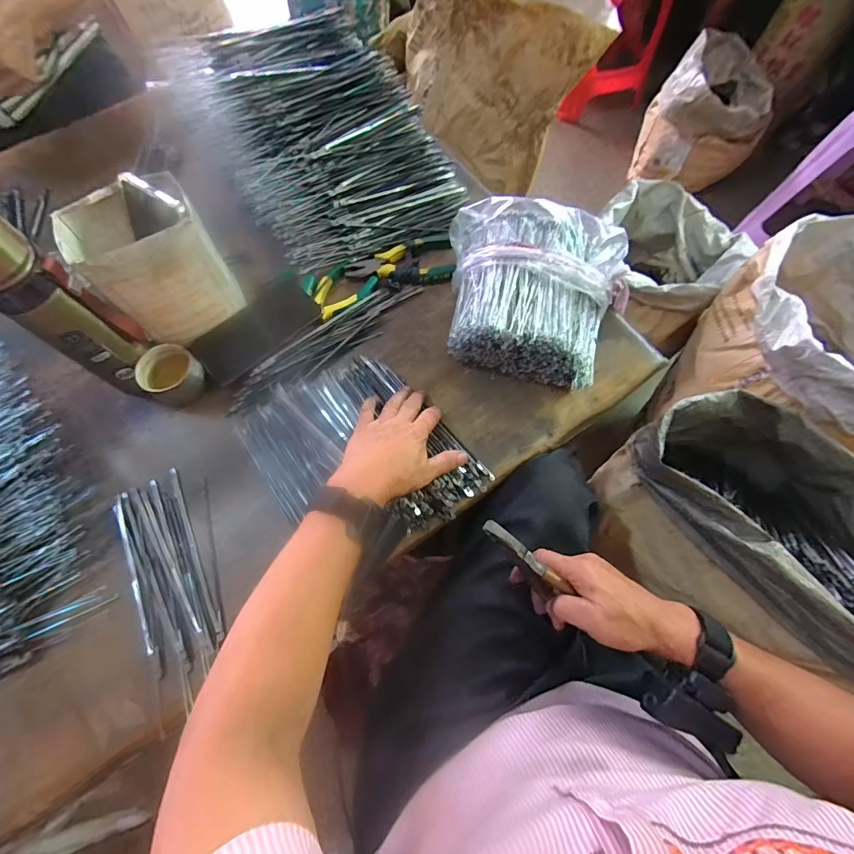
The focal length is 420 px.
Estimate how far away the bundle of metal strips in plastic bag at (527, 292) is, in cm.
50.6
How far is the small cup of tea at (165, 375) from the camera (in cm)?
49.6
